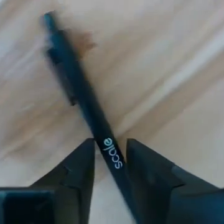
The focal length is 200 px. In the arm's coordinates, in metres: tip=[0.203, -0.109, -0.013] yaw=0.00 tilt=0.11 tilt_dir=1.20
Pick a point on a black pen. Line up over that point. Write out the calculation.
Black pen: pixel (82, 93)
Going straight down, the gripper lands at: (113, 148)
Offset right in the picture ≈ -0.016 m
Offset up in the picture ≈ 0.031 m
Picture right, in the arm's axes = (cos(yaw), sin(yaw)) = (cos(0.00), sin(0.00)) = (1.000, 0.000)
Picture up, in the arm's axes = (-sin(yaw), cos(yaw)) = (0.000, 1.000)
Move = offset right × picture right + offset up × picture up = -0.016 × (1.000, 0.000) + 0.031 × (0.000, 1.000) = (-0.016, 0.031) m
Goal = tip + move = (0.203, -0.109) + (-0.016, 0.031) = (0.187, -0.078) m
Length of the move = √((-0.016)² + 0.031²) = 0.035 m
Lined up before moving (within 0.02 m)? 0.035 ≥ 0.02, so no
